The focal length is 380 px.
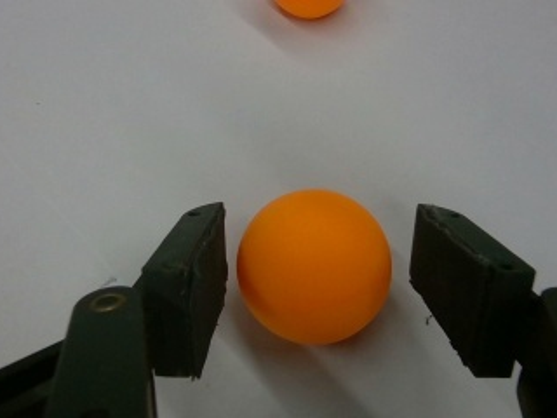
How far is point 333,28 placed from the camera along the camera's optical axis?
6.23 inches

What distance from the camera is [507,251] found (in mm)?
70

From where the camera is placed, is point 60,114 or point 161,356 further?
point 60,114

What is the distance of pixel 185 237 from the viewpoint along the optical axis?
77mm

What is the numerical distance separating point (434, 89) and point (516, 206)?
5.4cm

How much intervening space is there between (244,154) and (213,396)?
0.076m

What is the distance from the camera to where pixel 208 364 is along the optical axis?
4.16 inches

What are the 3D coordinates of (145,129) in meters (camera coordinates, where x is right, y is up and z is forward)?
(-0.047, 0.028, 0.135)

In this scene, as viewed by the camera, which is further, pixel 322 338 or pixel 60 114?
pixel 60 114

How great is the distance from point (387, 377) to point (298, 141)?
0.081 metres

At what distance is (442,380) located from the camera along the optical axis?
106mm

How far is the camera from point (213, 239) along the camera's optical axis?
81mm

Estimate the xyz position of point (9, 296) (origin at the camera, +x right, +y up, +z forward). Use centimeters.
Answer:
(-7.8, -2.5, 11.1)

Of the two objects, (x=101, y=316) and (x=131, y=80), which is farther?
(x=131, y=80)

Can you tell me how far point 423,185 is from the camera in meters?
0.131

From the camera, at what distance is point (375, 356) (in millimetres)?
107

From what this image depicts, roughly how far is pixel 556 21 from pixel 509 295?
164mm

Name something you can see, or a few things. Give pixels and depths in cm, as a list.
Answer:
- orange ball (314, 265): 8.6 cm
